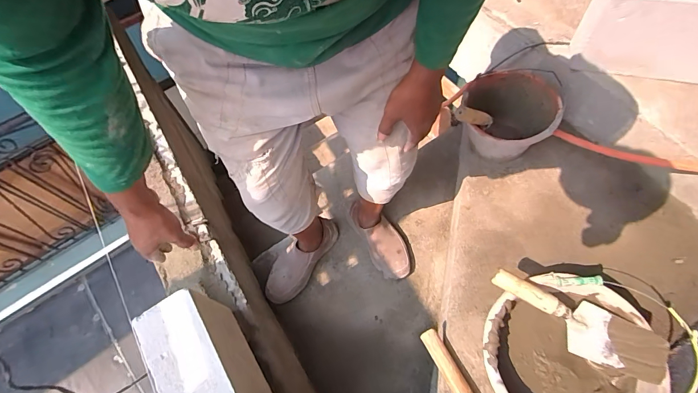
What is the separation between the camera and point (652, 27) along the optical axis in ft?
2.591

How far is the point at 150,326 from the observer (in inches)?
24.29

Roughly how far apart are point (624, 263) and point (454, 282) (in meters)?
0.408

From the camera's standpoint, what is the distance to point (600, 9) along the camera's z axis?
0.803 m

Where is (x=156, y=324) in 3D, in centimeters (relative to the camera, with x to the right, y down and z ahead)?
(-32.1, 21.4, 61.8)

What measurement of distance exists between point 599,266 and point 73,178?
278.3 cm

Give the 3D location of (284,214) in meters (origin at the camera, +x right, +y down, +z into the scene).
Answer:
(-0.131, 0.037, 0.742)

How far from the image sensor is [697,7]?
2.337ft

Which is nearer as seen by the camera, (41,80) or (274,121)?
(41,80)

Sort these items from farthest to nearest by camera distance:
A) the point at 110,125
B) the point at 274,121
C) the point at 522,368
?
the point at 522,368 > the point at 274,121 > the point at 110,125

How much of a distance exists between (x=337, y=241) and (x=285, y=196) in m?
0.463

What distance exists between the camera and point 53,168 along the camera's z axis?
2.222m

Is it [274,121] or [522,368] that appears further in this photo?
[522,368]

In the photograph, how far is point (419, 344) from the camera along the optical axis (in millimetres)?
922

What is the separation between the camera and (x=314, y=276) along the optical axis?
1.078 metres

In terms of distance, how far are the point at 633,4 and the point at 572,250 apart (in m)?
0.571

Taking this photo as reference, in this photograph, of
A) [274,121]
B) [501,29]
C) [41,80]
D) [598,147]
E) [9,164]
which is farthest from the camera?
[9,164]

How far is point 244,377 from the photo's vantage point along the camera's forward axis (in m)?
0.738

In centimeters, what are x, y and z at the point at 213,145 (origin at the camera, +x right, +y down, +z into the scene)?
(-21.6, -8.2, 58.6)

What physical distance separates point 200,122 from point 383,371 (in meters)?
0.737

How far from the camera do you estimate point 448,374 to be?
2.378 ft

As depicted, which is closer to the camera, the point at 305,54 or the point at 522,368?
the point at 305,54

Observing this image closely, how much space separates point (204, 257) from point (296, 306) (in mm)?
289
